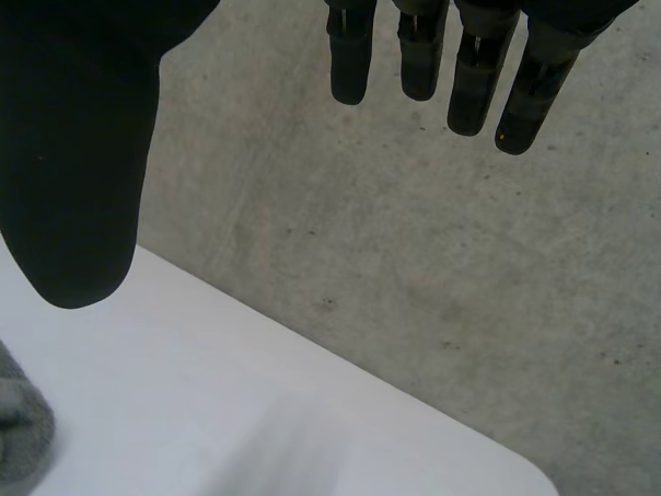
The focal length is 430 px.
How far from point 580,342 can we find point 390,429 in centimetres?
32.2

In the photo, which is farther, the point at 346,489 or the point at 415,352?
the point at 415,352

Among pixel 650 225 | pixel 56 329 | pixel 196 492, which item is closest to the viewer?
pixel 196 492

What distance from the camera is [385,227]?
68.1cm

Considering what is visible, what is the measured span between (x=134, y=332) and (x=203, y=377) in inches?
4.15

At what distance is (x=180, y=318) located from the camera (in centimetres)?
61.1

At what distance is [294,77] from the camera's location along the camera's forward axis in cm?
67.4

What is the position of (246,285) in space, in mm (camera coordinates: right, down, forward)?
(-144, 64, 748)

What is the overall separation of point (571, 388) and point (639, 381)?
0.095 meters

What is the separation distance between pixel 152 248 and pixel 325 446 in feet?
1.565

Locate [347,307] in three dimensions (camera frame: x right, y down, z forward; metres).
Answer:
(0.028, 0.098, 0.716)

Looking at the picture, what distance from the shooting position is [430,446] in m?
0.594

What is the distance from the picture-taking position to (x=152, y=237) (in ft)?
2.531

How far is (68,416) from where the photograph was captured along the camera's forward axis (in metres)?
0.378

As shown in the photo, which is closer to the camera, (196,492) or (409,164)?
(196,492)

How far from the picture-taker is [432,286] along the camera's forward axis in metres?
0.680

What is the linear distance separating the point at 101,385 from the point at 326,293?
372 mm

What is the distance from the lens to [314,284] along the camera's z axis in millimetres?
722

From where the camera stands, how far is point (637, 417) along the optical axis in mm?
647

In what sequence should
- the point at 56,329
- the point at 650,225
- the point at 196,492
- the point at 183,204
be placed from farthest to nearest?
the point at 183,204 → the point at 650,225 → the point at 56,329 → the point at 196,492

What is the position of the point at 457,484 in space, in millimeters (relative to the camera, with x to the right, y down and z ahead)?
(162, 300, 541)

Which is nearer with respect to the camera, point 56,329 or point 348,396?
point 56,329

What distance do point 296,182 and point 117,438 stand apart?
1.452ft
